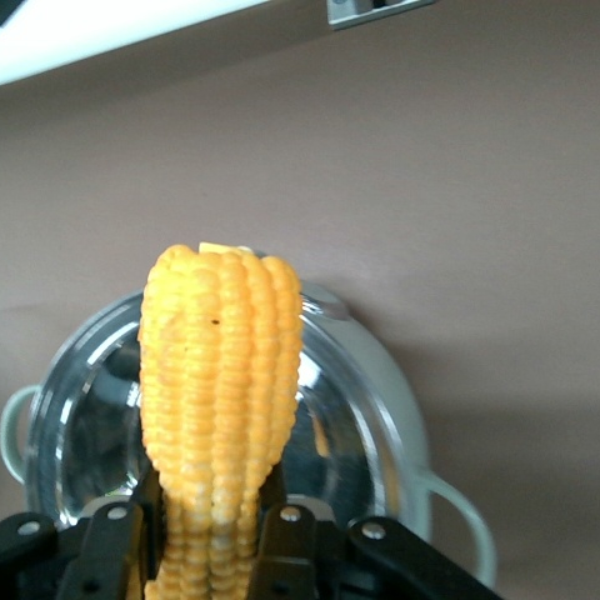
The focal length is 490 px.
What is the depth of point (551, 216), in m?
0.330
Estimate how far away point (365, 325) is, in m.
0.370
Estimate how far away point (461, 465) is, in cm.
34.0
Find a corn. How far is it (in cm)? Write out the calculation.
Pixel: (220, 325)
Opposite edges: (143, 421), (293, 421)
Size in pixels = 293 - 143 = 150 px
Actual size ≈ 4.1 cm
Depth = focal length · actual size / size in pixels = 490 · 4.1 / 150 = 13.4 cm
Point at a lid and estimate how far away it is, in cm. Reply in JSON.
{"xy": [356, 443], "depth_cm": 24.7}
